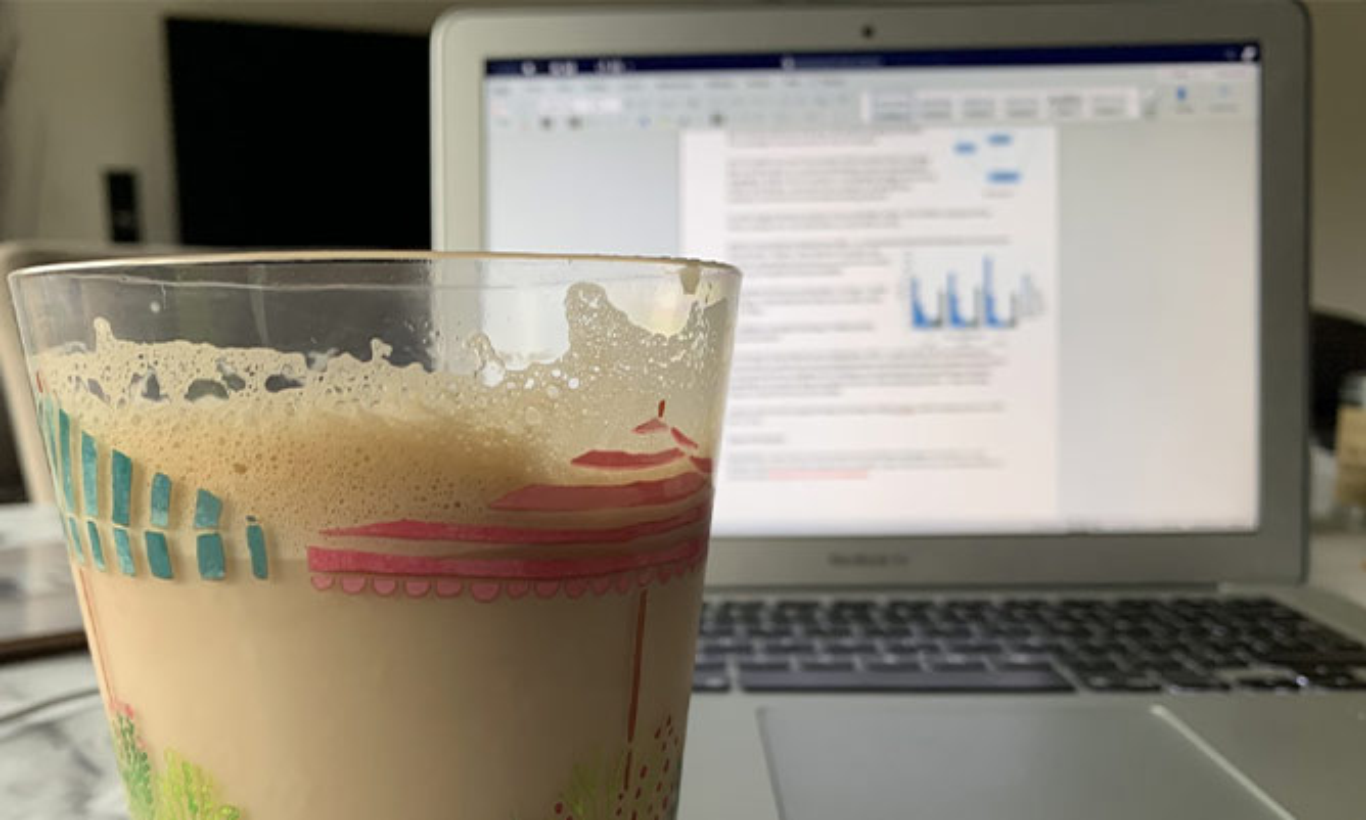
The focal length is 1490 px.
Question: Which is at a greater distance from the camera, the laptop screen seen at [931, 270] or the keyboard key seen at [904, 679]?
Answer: the laptop screen

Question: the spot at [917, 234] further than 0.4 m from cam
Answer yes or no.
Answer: yes

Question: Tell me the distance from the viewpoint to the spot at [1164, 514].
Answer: roughly 0.546 m

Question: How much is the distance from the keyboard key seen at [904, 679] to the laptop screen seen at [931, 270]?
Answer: roughly 0.171 m

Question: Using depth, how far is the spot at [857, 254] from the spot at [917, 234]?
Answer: roughly 0.023 m

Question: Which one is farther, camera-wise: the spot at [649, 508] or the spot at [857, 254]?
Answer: the spot at [857, 254]

